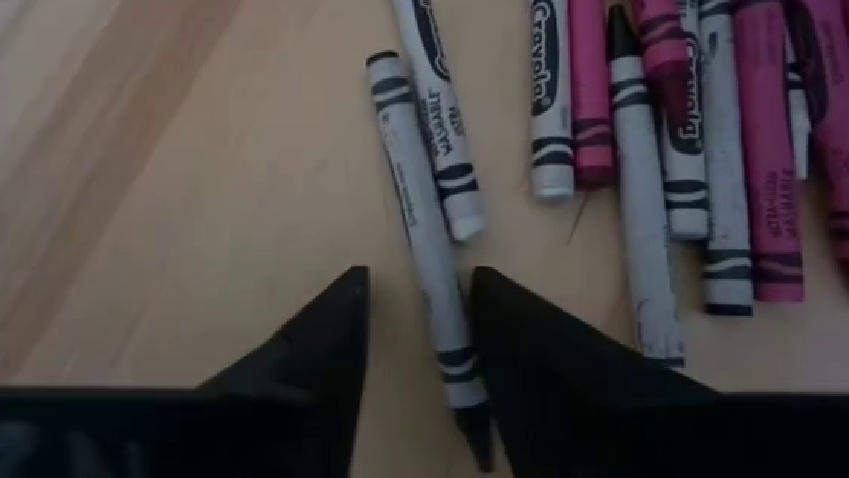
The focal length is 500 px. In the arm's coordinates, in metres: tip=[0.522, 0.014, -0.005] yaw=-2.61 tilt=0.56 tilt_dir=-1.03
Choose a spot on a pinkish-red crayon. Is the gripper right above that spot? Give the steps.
Pinkish-red crayon: at (822, 43)
Spot straight below the gripper: (425, 293)
Offset right in the picture ≈ 0.076 m
Offset up in the picture ≈ 0.046 m
Picture right, in the arm's axes = (cos(yaw), sin(yaw)) = (cos(-2.61), sin(-2.61)) = (-0.862, -0.507)
Picture up, in the arm's axes = (-sin(yaw), cos(yaw)) = (0.507, -0.862)
Move = offset right * picture right + offset up * picture up = 0.076 * (-0.862, -0.507) + 0.046 * (0.507, -0.862) = (-0.042, -0.078) m
New position = tip + move = (0.522, 0.014) + (-0.042, -0.078) = (0.480, -0.064) m
Length of the move = sqrt((-0.042)^2 + (-0.078)^2) = 0.089 m
Lined up (within 0.02 m)? 0.089 >= 0.02, so no
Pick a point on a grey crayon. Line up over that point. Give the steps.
Grey crayon: at (642, 182)
Spot straight below the gripper: (425, 293)
Offset right in the picture ≈ 0.042 m
Offset up in the picture ≈ 0.020 m
Picture right, in the arm's axes = (cos(yaw), sin(yaw)) = (cos(-2.61), sin(-2.61)) = (-0.862, -0.507)
Picture up, in the arm's axes = (-sin(yaw), cos(yaw)) = (0.507, -0.862)
Move = offset right * picture right + offset up * picture up = 0.042 * (-0.862, -0.507) + 0.020 * (0.507, -0.862) = (-0.026, -0.039) m
New position = tip + move = (0.522, 0.014) + (-0.026, -0.039) = (0.496, -0.025) m
Length of the move = sqrt((-0.026)^2 + (-0.039)^2) = 0.047 m
Lined up already (within 0.02 m)? 0.047 >= 0.02, so no
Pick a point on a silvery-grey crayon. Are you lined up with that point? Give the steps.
Silvery-grey crayon: at (394, 98)
Spot straight below the gripper: (425, 293)
Offset right in the picture ≈ -0.006 m
Offset up in the picture ≈ 0.039 m
Picture right, in the arm's axes = (cos(yaw), sin(yaw)) = (cos(-2.61), sin(-2.61)) = (-0.862, -0.507)
Picture up, in the arm's axes = (-sin(yaw), cos(yaw)) = (0.507, -0.862)
Move = offset right * picture right + offset up * picture up = -0.006 * (-0.862, -0.507) + 0.039 * (0.507, -0.862) = (0.025, -0.031) m
New position = tip + move = (0.522, 0.014) + (0.025, -0.031) = (0.547, -0.017) m
Length of the move = sqrt(0.025^2 + (-0.031)^2) = 0.040 m
Lined up (within 0.02 m)? 0.040 >= 0.02, so no
